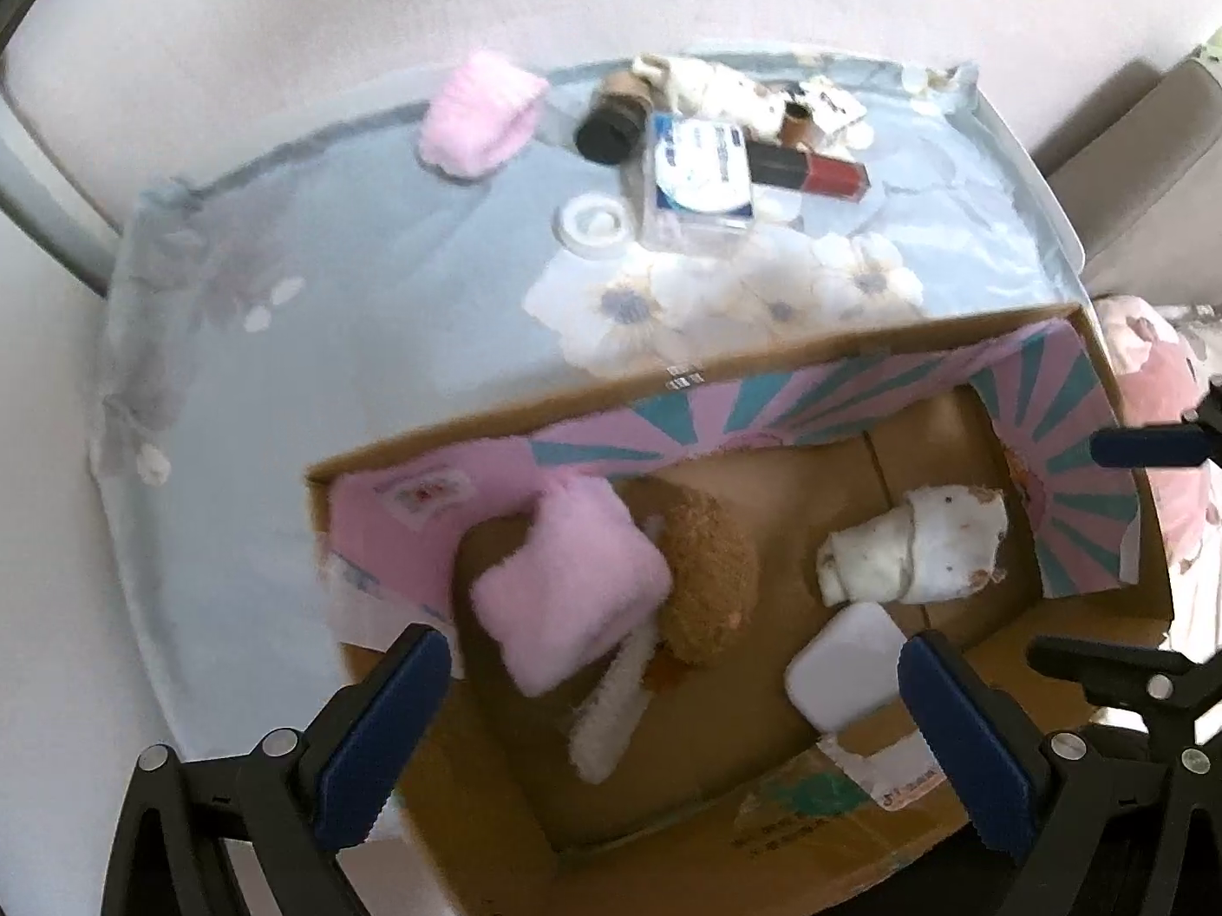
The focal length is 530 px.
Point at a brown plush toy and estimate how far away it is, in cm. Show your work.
Pixel: (702, 573)
Edge pixels: (705, 492), (712, 660)
Span in pixels = √((712 − 705)² + (660 − 492)²) = 168 px
Physical span ≈ 7.2 cm
Depth = focal length × physical span ÷ span in pixels = 530 × 7.2 ÷ 168 = 22.7 cm
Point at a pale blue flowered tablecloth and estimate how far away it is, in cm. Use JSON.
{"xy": [330, 313], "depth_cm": 21.4}
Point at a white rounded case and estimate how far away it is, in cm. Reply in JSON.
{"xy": [841, 664], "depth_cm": 23.9}
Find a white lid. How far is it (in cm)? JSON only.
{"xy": [594, 226], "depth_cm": 25.0}
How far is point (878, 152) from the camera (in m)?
0.30
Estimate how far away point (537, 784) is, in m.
0.21
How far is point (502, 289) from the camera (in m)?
0.23
